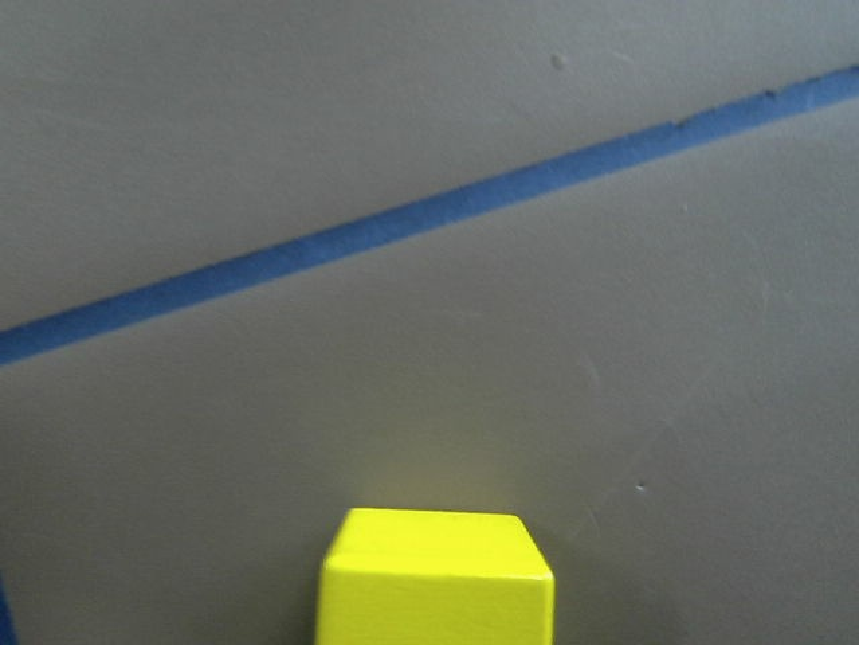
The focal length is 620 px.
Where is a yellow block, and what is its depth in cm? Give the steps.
Location: (410, 577)
Endpoints: (322, 576), (552, 576)
Size in pixels = 552 − 322 = 230 px
True size ≈ 4.9 cm
Distance = focal length × true size ÷ size in pixels = 620 × 4.9 ÷ 230 = 13.2 cm
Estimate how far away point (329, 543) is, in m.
0.180
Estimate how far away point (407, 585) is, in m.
0.132
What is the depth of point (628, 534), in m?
0.182
